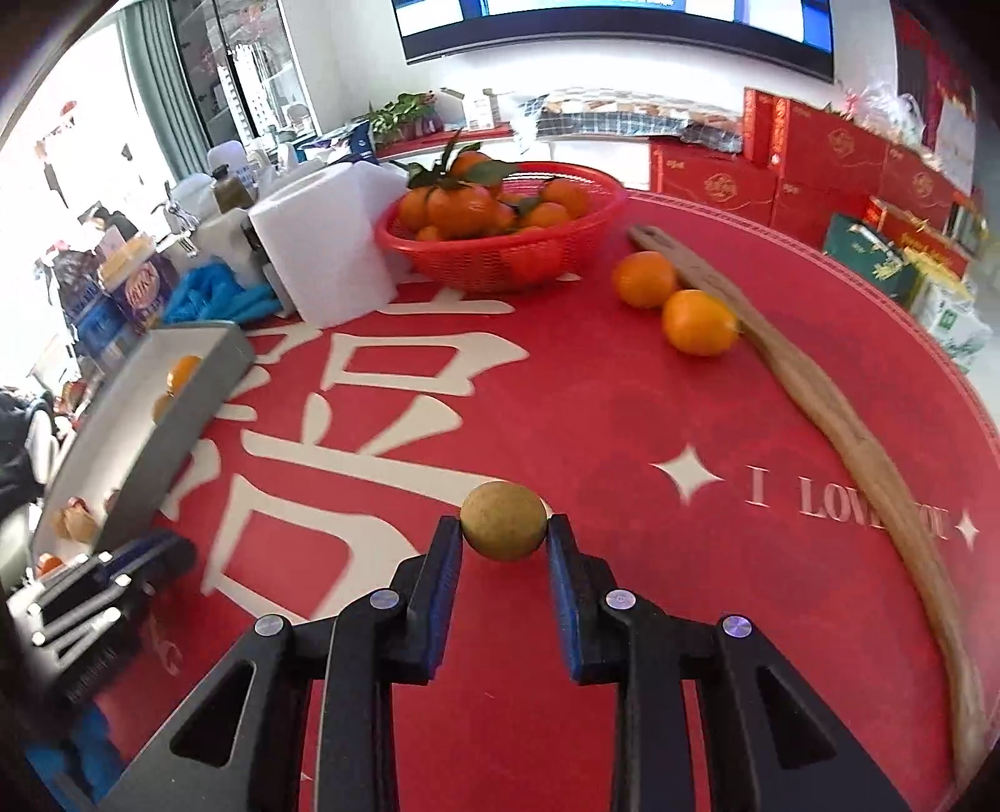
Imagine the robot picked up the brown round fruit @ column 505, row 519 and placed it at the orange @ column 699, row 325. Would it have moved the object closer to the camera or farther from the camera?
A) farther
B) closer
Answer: A
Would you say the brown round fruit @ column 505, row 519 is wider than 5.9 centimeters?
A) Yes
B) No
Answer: B
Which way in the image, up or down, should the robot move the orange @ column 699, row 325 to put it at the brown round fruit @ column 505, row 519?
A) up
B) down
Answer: B
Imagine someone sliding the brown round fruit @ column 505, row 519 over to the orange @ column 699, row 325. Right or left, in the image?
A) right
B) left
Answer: A
